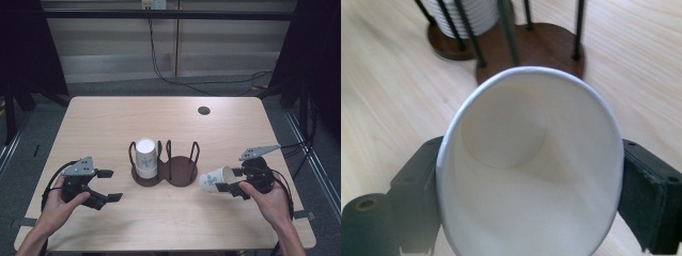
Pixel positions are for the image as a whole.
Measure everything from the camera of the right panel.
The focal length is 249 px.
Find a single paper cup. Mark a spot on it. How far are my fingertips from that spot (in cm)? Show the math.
Where the fingertips would meet: pixel (525, 151), depth ~ 11.2 cm
Single paper cup: pixel (529, 171), depth ~ 15.0 cm
Forward = object depth - fingertip depth = 15.0 - 11.2 = 3.8 cm
Right of the fingertips ~ 0.6 cm
Down from the fingertips ~ 1.5 cm
Straight-line distance = sqrt(forward**2 + right**2 + down**2) = sqrt(3.8**2 + 0.6**2 + 1.5**2) = 4.1 cm
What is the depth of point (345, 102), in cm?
28.5
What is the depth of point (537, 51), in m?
0.241
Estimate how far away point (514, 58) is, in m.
0.167
